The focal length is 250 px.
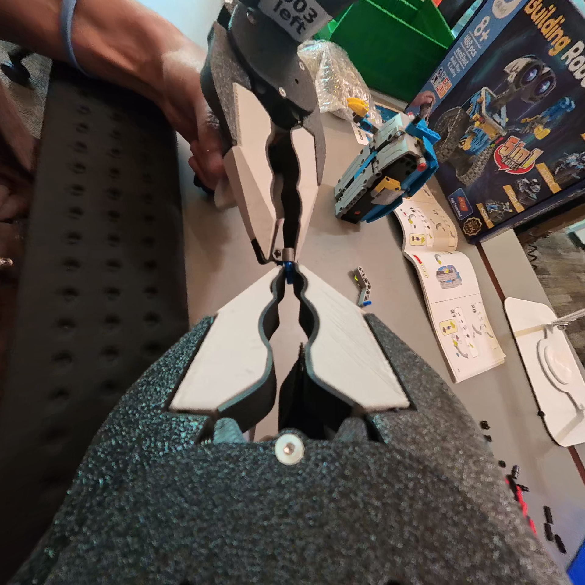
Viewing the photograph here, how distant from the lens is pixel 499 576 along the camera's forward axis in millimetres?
37

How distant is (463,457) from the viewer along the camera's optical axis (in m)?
0.05

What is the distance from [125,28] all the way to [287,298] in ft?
0.84

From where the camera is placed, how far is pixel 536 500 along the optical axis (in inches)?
11.67

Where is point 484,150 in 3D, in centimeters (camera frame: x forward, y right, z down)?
(40.0, 31.3, -23.2)

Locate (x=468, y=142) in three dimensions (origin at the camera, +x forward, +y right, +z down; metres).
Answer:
(0.419, 0.301, -0.257)

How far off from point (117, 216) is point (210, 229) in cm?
7.6

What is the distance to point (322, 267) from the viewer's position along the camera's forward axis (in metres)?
0.29

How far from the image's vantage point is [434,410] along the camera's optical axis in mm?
62

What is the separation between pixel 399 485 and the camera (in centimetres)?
4.6

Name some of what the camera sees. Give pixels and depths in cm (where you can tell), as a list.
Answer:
- half-built model (384, 168): 25.4 cm
- blue pin (288, 273)
- printed box (519, 104): 35.3 cm
- open booklet (449, 303): 35.0 cm

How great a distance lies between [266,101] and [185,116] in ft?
0.28

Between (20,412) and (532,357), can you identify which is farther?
(532,357)

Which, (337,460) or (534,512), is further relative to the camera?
(534,512)

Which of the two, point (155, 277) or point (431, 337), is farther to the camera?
point (431, 337)

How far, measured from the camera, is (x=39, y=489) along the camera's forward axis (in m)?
0.13

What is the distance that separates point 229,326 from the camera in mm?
89

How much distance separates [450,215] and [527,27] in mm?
251
